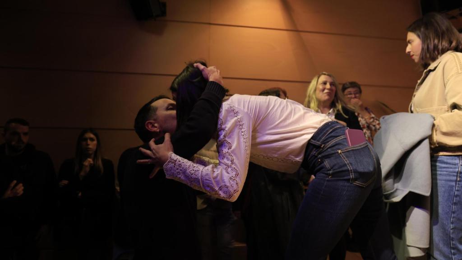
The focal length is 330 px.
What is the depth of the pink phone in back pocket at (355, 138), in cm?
116.2
